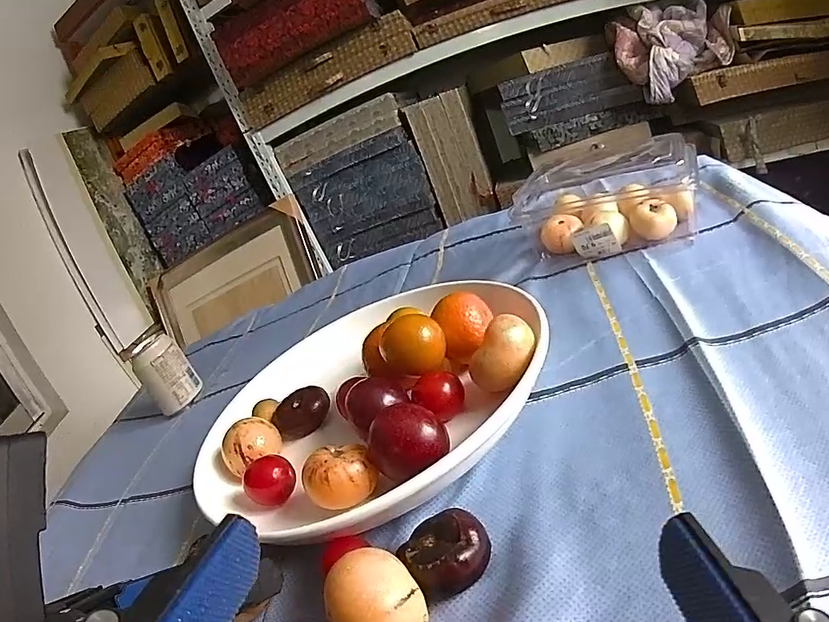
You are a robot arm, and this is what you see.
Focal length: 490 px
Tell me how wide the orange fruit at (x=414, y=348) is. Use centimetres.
About 4.0 cm

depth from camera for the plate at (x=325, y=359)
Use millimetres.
About 413 mm

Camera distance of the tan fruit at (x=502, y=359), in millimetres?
About 268 mm

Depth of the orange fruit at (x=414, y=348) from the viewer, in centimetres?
About 28.7 cm

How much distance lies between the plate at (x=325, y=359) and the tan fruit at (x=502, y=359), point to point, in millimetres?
About 200 mm

